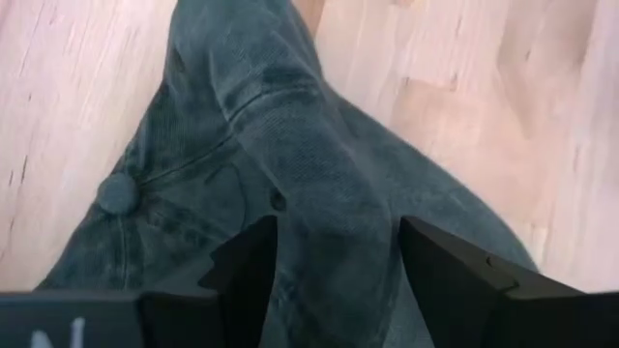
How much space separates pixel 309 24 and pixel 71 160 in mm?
122

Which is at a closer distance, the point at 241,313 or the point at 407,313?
the point at 241,313

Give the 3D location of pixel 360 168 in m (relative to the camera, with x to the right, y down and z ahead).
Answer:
(0.016, -0.003, 0.102)

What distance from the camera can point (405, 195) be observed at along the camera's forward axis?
12.6 cm

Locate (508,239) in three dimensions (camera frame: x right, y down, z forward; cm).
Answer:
(8.2, 2.6, 13.1)

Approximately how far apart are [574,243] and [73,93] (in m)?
0.245

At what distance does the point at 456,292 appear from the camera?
0.235ft

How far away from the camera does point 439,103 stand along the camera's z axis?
0.150 metres

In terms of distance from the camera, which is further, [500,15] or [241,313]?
[500,15]

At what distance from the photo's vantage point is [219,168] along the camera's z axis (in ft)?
0.410

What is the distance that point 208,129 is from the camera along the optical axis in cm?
12.3

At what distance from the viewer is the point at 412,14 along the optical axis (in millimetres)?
151

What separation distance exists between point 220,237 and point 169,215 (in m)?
0.022

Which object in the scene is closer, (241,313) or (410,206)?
(241,313)

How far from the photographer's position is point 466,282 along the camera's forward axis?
0.222 feet

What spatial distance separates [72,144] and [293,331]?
0.397 feet

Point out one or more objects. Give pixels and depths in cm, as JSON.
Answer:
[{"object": "dark green hat", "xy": [291, 127], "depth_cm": 9.4}, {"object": "crown", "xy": [329, 194], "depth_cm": 9.9}]

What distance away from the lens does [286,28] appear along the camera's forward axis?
0.103m
